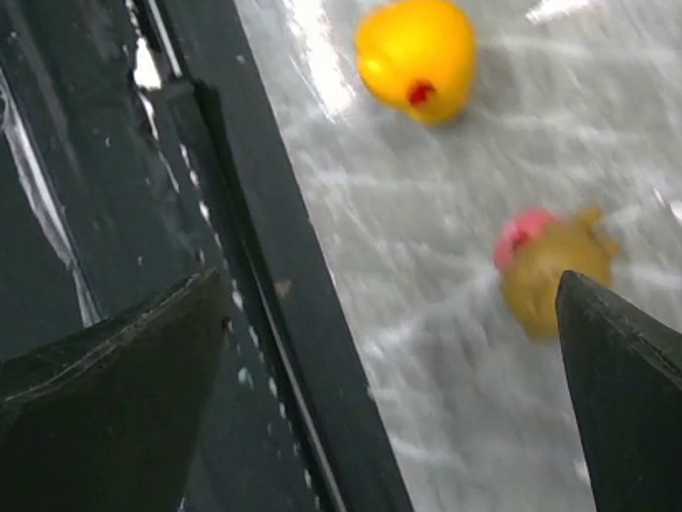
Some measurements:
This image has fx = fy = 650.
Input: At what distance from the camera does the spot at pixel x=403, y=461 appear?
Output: The spot at pixel x=403, y=461 has a depth from the camera of 27.1 centimeters.
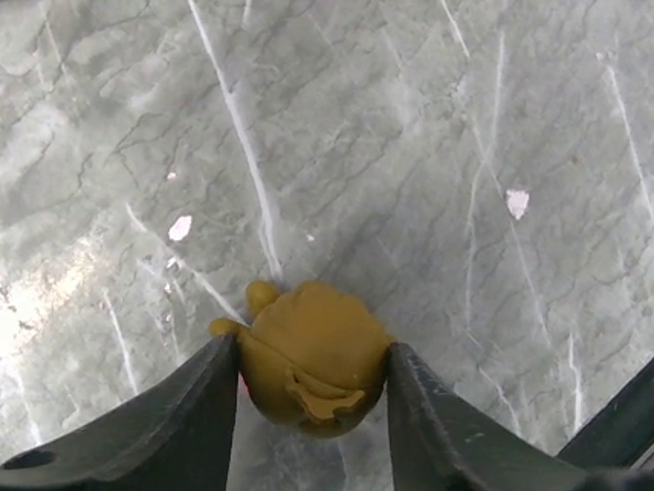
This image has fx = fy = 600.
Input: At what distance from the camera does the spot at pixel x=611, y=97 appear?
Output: The spot at pixel x=611, y=97 has a depth from the camera of 20.3 centimeters.
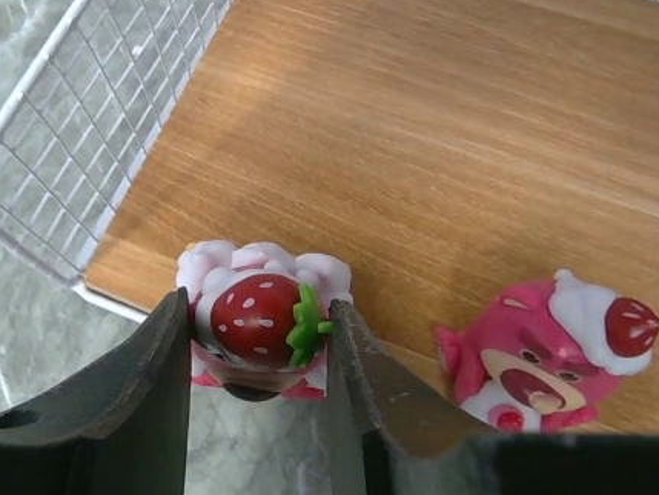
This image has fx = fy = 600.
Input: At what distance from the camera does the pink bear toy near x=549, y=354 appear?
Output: The pink bear toy near x=549, y=354 has a depth from the camera of 14.6 centimeters.
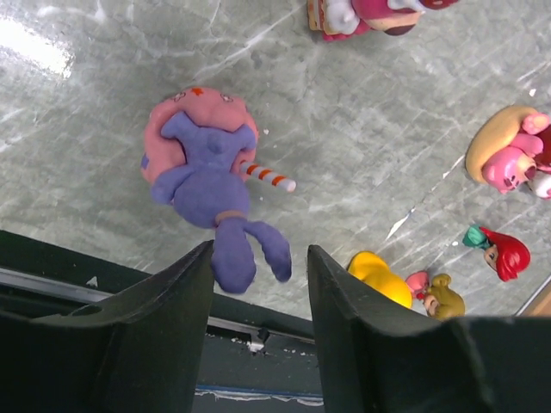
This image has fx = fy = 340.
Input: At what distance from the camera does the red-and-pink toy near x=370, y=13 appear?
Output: The red-and-pink toy near x=370, y=13 has a depth from the camera of 13.4 centimeters.
